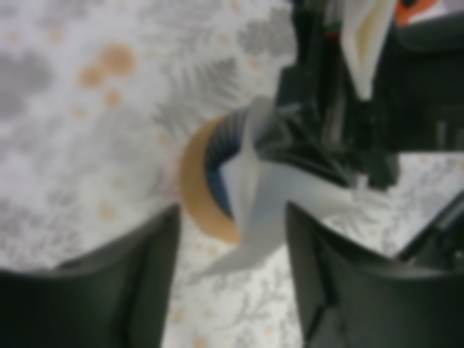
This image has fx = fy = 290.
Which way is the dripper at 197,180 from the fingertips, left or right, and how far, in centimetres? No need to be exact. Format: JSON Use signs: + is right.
{"right_cm": -3}
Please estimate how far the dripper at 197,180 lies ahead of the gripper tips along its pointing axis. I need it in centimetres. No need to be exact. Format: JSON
{"result_cm": 7}
